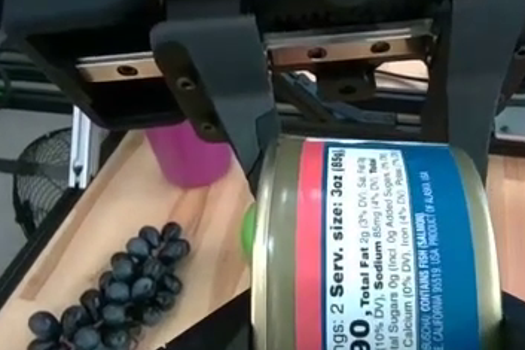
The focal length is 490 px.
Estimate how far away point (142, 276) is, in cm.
37.0
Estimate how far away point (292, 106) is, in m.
0.537
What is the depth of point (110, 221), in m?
0.452
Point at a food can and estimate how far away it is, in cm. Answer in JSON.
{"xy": [378, 289], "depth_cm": 8.6}
